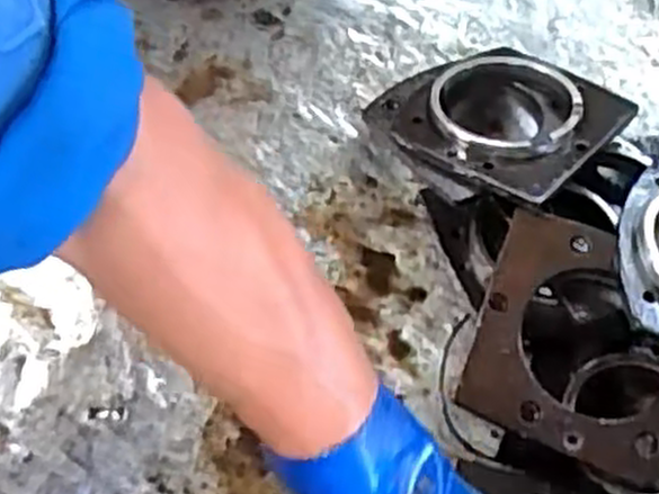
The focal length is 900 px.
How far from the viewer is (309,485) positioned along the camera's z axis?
453 mm

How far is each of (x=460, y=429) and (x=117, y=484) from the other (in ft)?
0.752

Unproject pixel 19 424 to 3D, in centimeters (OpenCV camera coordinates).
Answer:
(-19.8, 11.3, 59.2)

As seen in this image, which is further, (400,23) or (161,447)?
(400,23)

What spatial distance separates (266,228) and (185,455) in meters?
0.282

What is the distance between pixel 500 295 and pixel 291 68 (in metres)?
0.263

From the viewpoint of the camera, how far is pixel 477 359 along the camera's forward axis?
1.949 ft

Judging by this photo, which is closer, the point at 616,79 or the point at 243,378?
the point at 243,378

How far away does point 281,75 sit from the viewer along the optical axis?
731mm

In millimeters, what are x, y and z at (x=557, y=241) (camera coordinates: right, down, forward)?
(158, -5, 626)

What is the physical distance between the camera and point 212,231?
36.3cm

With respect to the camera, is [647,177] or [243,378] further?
[647,177]

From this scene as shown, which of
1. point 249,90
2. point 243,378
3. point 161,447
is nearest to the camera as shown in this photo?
point 243,378

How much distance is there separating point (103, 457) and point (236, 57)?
327 mm

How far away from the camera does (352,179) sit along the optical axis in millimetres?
711

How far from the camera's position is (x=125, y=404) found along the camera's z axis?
0.610 m

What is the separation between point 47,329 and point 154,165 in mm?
323

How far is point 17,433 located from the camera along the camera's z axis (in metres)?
0.590

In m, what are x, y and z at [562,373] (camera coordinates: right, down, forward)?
(0.163, 0.087, 0.640)

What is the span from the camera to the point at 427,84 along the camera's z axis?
0.726 metres

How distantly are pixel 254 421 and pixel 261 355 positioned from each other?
0.157 feet

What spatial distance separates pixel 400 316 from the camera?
0.669m

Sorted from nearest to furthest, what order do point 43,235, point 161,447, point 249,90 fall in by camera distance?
1. point 43,235
2. point 161,447
3. point 249,90
